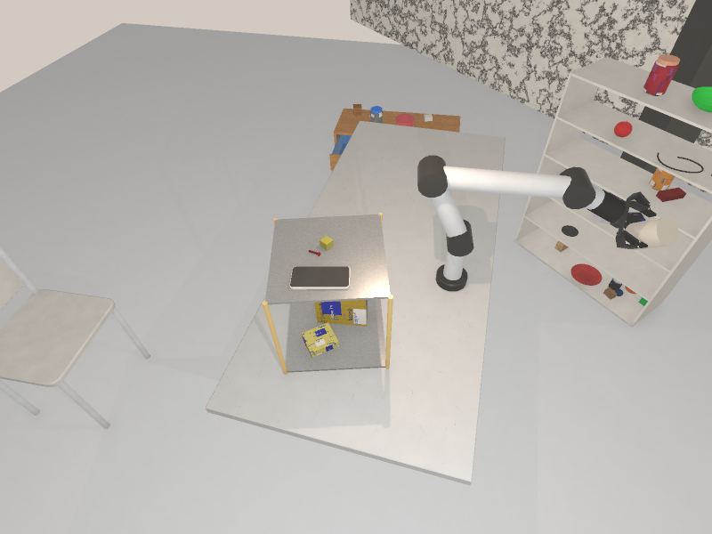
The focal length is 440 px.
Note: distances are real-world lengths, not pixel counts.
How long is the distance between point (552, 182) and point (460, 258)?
1.118ft

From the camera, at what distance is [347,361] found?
126.3 centimetres

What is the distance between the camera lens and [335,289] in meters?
1.04

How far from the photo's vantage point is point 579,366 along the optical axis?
86.73 inches

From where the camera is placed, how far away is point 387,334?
3.683 ft

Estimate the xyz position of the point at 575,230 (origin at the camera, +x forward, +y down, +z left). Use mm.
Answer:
(2544, -215, -1277)

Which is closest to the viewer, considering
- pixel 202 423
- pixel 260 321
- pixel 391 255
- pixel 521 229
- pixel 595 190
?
pixel 595 190

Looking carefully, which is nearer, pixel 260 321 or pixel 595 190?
pixel 595 190

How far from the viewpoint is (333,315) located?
1322 millimetres

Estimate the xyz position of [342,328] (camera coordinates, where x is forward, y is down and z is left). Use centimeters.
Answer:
(134.1, 19.0, 4.2)

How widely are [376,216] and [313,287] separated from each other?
30.2 cm

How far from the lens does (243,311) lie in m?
2.50

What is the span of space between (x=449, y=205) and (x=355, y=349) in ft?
1.63

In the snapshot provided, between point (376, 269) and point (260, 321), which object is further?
point (260, 321)

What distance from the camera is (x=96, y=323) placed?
1902 millimetres

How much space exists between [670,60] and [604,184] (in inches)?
22.70

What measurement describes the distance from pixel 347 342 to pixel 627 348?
173.1 cm

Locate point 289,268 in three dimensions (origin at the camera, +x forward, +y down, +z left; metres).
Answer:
(1.088, 0.003, 0.165)

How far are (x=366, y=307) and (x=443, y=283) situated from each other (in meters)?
0.30

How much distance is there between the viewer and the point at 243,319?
96.88 inches

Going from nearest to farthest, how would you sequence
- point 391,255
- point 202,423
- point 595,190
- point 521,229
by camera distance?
point 595,190, point 391,255, point 202,423, point 521,229

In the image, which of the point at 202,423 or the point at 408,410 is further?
the point at 202,423

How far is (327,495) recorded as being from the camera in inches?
72.11
